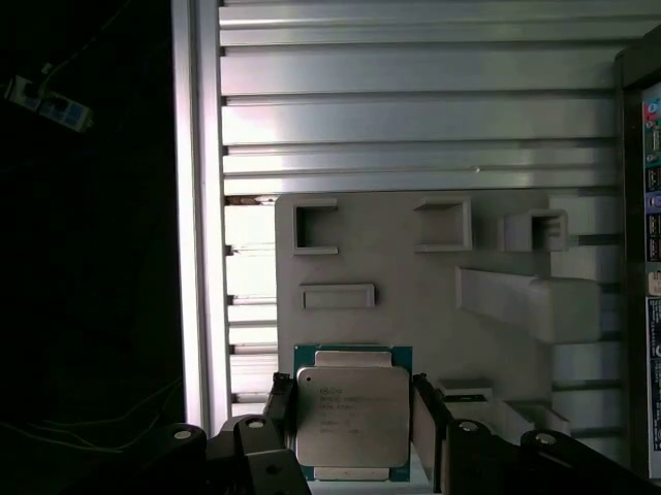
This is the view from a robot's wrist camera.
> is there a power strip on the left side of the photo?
yes, there's what looks like one in the dark area at the upper left.
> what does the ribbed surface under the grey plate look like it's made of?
silvery metal, probably aluminum
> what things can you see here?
there's a chip between the gripper's fingers, a grey plate with raised holders, a ribbed metal surface, a power strip, some thin cables and part of a device with colored ports.
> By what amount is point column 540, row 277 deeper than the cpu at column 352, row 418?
by 1.8 in
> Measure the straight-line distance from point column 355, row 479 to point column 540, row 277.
The distance is about 4.9 in.
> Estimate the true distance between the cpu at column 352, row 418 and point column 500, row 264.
Around 8.6 in, point to point.
